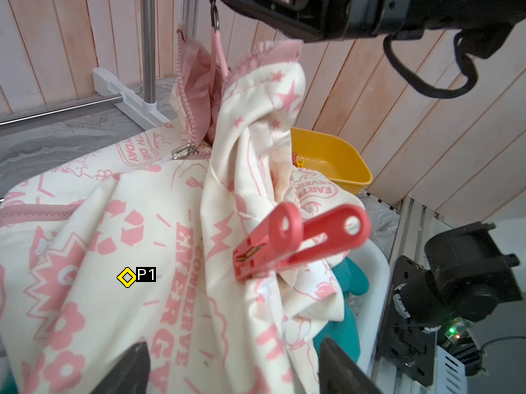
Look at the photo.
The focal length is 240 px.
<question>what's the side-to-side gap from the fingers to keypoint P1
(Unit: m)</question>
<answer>left 0.047 metres</answer>
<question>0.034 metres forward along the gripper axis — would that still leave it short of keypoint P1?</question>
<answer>no</answer>
